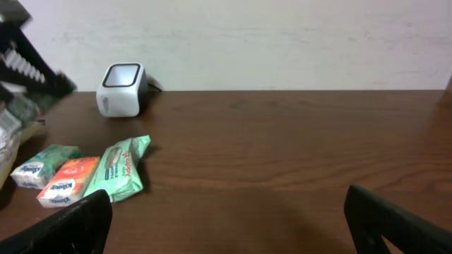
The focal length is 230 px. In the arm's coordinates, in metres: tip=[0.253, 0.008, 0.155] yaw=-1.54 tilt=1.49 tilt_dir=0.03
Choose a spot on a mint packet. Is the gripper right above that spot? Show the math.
Mint packet: pixel (115, 177)
Going straight down, the gripper lands: below the picture
Gap right in the picture ~ -0.144 m
Gap up in the picture ~ 0.157 m
Picture right, in the arm's axes = (cos(yaw), sin(yaw)) = (cos(-1.54), sin(-1.54)) = (0.031, -1.000)
Picture up, in the arm's axes = (-sin(yaw), cos(yaw)) = (1.000, 0.031)
Move = gap right * picture right + gap up * picture up = -0.144 * (0.031, -1.000) + 0.157 * (1.000, 0.031) = (0.153, 0.149) m
Target = tip + move = (0.253, 0.008) + (0.153, 0.149) = (0.406, 0.157) m
Length of the move = sqrt(0.153**2 + 0.149**2) = 0.214 m
Lined up (within 0.02 m)? 0.214 >= 0.02, so no
